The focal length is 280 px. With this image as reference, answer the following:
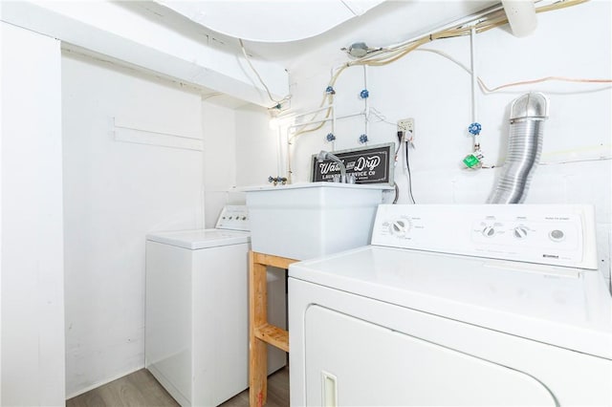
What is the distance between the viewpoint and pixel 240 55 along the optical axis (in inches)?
71.8

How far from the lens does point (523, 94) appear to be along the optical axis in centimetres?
123

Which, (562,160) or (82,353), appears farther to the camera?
(82,353)

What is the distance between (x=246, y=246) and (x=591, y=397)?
1.54m

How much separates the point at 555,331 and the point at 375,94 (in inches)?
59.8

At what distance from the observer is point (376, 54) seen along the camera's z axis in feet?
5.62

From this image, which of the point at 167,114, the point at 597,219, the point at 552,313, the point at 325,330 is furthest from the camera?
the point at 167,114

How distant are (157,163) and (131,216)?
16.7 inches

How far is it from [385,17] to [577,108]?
961 millimetres

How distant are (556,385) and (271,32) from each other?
1.57 m

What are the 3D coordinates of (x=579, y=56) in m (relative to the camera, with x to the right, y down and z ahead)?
(1.10, -0.59, 1.13)

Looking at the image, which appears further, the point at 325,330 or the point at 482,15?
the point at 482,15

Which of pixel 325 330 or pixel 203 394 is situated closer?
pixel 325 330

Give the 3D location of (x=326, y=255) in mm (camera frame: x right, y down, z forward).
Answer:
(83, 210, 1121)

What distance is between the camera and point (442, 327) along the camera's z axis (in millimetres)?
613

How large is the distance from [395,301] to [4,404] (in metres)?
1.74

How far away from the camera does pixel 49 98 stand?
52.5 inches

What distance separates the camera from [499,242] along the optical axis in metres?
1.02

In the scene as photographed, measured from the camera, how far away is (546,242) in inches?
37.2

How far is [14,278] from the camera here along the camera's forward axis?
1232 mm

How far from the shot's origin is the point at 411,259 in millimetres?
1034

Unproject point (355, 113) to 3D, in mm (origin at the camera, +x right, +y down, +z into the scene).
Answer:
(318, -584, 1801)

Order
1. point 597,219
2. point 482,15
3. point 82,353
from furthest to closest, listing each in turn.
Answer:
1. point 82,353
2. point 482,15
3. point 597,219
